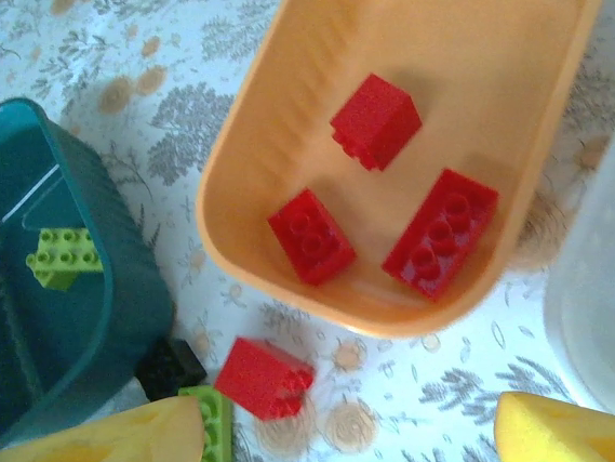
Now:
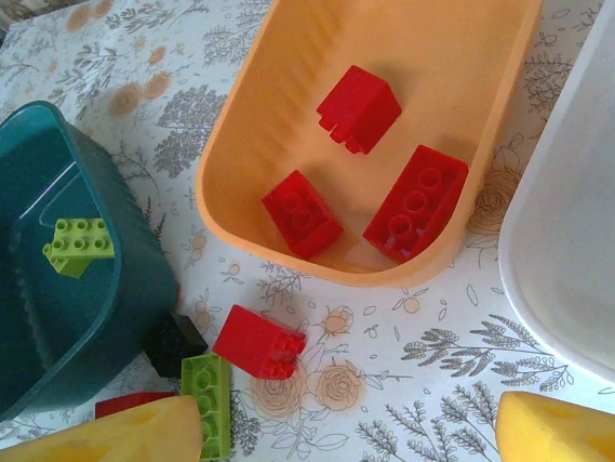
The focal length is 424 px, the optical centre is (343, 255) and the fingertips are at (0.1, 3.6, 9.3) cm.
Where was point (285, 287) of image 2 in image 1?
[292, 313]
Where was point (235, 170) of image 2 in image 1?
[238, 184]
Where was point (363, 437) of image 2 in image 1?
out of view
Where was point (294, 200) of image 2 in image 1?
[303, 222]
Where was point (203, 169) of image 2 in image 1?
[204, 183]
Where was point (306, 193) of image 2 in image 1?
[317, 214]
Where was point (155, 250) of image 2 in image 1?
[148, 266]
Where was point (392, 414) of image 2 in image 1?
[409, 460]
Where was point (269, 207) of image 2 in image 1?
[276, 228]
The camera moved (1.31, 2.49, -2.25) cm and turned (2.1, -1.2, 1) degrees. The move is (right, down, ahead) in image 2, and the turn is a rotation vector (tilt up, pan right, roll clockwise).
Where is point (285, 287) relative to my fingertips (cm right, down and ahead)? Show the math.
In image 1: (292, 313)
Lens distortion: small
Without the rotation = (292, 313) rotated by (-2.1, 1.2, -1) degrees = (302, 330)
Disparity in y = 330 - 287 = 43 px
Pixels from centre = 330 - 255 = 75 px
Depth = (focal length * move down - pixels from centre * move ahead) / disparity = (424 * 2.49 - 75 * (-2.25)) / 43 = (1055.76 - (-168.75)) / 43 = 1224.51 / 43 = 28.5 cm
Right of the camera = (x - centre x) * depth / focal length = (285 - 343) * 28.5 / 424 = -3.9 cm
Down from the camera = (y - centre y) * depth / focal length = (287 - 255) * 28.5 / 424 = 2.2 cm
From the fingertips = (right, down, depth) - fingertips = (-3.9, 2.2, 28.5) - (0.1, 3.6, 9.3) = (-4.0, -1.4, 19.2) cm
Is that point where the fingertips would close? no
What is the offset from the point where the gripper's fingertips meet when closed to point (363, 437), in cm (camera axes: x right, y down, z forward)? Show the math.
In image 1: out of view, so can't triangulate
Estimated depth ≈ 23.8 cm
Right of the camera = (x - centre x) * depth / focal length = (363 - 343) * 23.8 / 424 = 1.1 cm
Down from the camera = (y - centre y) * depth / focal length = (437 - 255) * 23.8 / 424 = 10.2 cm
From the fingertips = (right, down, depth) - fingertips = (1.1, 10.2, 23.8) - (0.1, 3.6, 9.3) = (1.0, 6.6, 14.5) cm
Is that point where the fingertips would close? no
